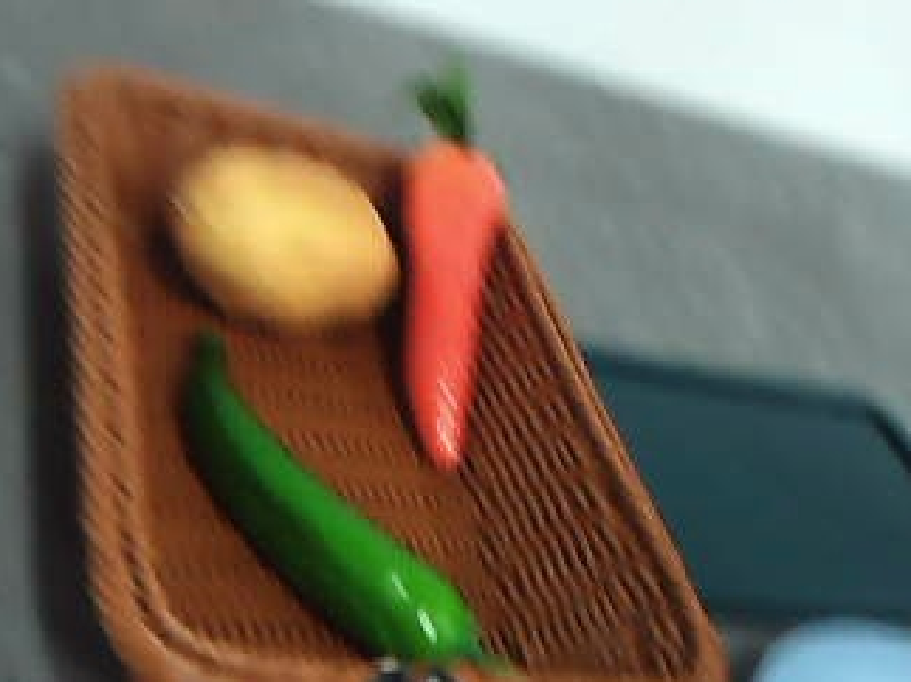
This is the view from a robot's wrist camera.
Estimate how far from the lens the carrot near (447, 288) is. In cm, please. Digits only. 48.7
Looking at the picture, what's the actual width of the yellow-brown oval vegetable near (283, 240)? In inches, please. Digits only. 2.5
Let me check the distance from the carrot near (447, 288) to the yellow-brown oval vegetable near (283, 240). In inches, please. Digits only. 2.8
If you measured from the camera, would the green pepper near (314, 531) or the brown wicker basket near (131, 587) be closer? brown wicker basket
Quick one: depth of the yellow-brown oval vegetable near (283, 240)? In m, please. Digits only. 0.450
